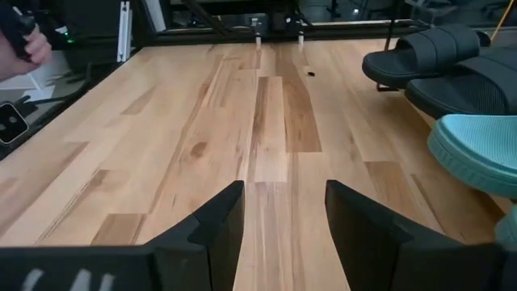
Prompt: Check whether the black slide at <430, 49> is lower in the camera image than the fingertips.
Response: No.

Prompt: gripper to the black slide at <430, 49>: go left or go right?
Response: Right.

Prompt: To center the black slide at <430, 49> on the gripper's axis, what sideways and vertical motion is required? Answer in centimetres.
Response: Right by 19.2 cm, up by 5.4 cm.

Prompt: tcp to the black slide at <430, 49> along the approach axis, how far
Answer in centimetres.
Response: ~24.3 cm.

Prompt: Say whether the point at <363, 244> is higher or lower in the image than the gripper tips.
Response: Lower.

